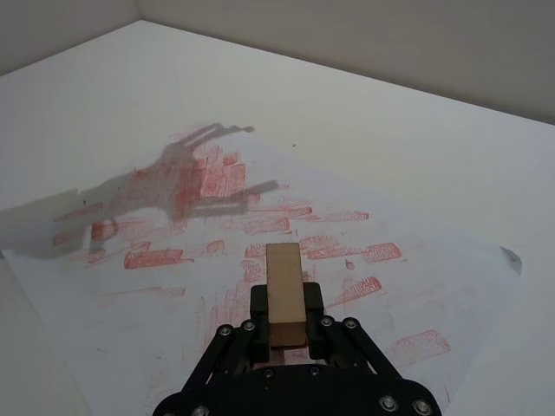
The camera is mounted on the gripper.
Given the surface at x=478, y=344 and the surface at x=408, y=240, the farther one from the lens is the surface at x=408, y=240.
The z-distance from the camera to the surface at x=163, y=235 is 258 mm.
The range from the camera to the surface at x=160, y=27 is 574 mm.
